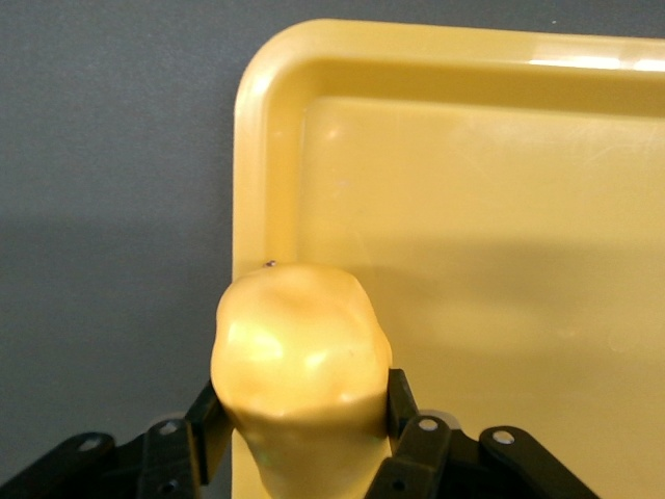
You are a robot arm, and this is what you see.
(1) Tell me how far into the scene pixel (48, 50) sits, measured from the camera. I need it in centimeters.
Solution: 18.4 centimetres
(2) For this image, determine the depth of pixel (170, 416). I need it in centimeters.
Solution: 22.0 centimetres
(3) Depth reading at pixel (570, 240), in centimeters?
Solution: 19.8 centimetres
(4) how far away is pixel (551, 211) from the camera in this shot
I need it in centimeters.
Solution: 19.5 centimetres
